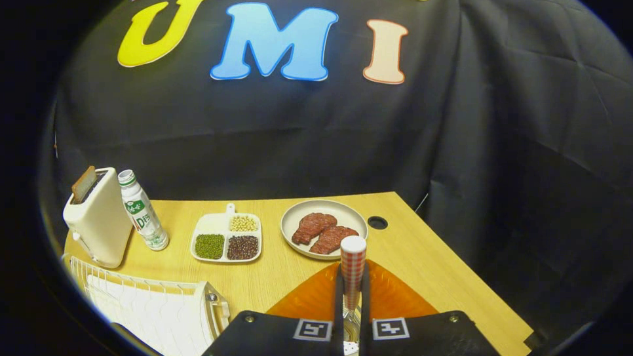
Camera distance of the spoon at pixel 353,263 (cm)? 10.5
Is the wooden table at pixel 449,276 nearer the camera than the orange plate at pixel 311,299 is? no
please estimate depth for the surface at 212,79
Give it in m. 0.511
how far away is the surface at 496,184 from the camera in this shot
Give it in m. 0.589
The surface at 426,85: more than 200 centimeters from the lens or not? no
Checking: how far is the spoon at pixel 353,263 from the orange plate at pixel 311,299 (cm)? 3.2
